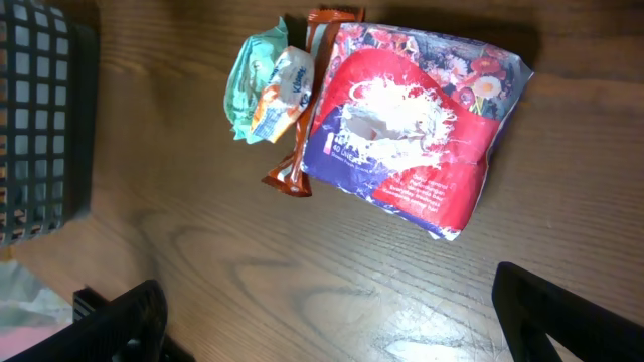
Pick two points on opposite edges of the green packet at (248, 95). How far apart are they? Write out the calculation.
Actual size ≈ 10.3 cm
Edge pixels: (237, 139), (265, 32)
Apparent size = √((265 − 237)² + (139 − 32)²) = 111 px
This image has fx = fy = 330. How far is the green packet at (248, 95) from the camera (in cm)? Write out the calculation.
Depth = focal length × actual size / apparent size = 330 × 10.3 / 111 = 30.6 cm
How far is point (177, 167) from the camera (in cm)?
42.8
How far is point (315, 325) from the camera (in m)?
0.34
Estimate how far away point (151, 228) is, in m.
0.47
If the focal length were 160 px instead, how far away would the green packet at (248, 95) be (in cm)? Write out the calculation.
Depth = focal length × actual size / apparent size = 160 × 10.3 / 111 = 14.8 cm
